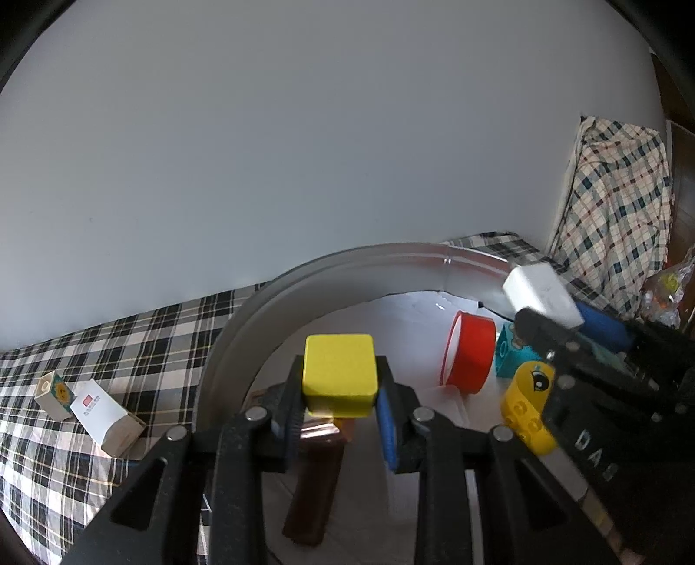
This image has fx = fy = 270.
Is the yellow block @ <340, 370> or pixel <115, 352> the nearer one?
yellow block @ <340, 370>

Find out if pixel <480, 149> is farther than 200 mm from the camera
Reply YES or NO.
YES

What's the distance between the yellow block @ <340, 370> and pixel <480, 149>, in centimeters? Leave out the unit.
37.2

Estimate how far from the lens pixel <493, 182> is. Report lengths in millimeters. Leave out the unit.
337

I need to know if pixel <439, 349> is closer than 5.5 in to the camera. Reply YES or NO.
NO

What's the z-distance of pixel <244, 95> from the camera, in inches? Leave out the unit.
7.7

